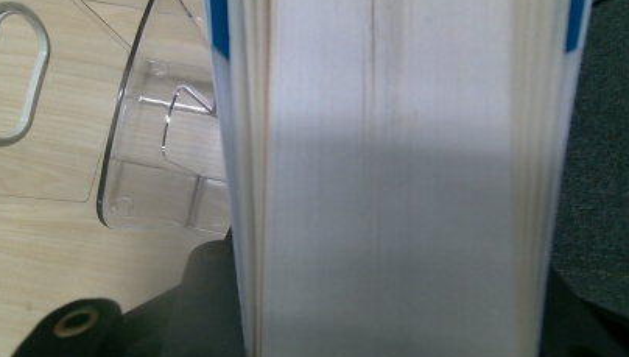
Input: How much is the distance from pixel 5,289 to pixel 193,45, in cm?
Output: 26.5 centimeters
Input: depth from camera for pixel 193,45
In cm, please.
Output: 30.8 centimeters
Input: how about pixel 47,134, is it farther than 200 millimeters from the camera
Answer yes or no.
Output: Yes
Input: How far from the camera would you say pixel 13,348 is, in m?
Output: 0.281 meters
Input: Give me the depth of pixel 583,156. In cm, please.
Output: 91.6 centimeters
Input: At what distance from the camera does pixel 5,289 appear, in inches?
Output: 11.3 inches
